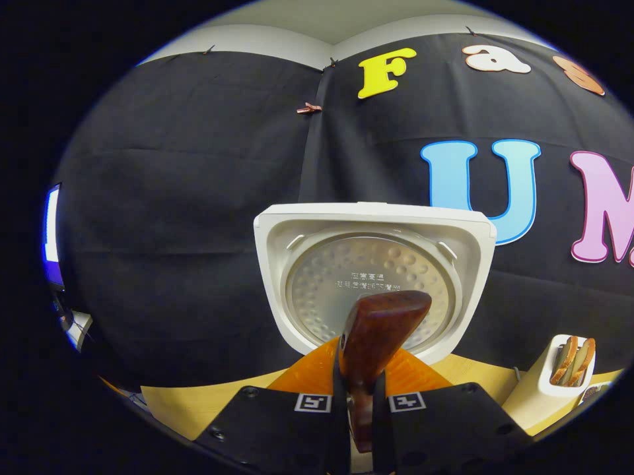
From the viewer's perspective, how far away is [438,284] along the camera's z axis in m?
0.17

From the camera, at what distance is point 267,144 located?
799mm

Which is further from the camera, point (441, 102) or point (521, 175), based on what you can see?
point (441, 102)

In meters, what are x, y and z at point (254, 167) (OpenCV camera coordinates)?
(-0.269, -0.326, 0.809)

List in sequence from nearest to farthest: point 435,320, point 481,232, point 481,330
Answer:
point 481,232 → point 435,320 → point 481,330

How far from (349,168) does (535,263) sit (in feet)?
2.04

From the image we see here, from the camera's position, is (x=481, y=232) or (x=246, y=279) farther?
(x=246, y=279)

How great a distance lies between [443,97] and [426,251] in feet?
1.92

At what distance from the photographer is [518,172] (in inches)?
11.67

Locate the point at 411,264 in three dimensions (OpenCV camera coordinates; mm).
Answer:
(82, 27, 169)

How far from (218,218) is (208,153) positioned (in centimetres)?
30.6

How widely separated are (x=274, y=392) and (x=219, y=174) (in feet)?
2.83

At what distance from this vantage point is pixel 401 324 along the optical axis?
7.0cm

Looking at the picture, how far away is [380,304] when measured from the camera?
0.07 meters

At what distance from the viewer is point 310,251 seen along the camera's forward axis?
0.635 ft

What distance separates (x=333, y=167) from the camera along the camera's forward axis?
0.69 meters

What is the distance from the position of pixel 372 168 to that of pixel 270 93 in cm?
64.6

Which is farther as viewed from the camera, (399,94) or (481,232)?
(399,94)

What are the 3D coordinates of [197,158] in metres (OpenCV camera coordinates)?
(-0.495, -0.349, 0.688)

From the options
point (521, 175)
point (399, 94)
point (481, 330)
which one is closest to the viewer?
point (521, 175)

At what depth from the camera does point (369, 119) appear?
0.58m

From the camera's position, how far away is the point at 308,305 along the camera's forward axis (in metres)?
0.22

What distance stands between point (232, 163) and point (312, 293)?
77.1cm
